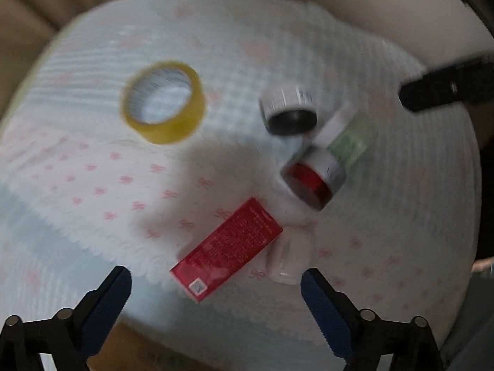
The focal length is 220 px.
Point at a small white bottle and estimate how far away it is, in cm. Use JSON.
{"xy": [289, 256], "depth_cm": 18.5}
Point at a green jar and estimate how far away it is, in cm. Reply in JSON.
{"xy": [349, 138], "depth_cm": 14.3}
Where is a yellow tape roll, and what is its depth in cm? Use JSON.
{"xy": [164, 103], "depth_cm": 21.8}
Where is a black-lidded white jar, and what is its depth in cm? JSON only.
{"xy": [289, 110], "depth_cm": 16.1}
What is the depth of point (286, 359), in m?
0.18
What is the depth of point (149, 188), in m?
0.21
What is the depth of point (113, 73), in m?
0.23
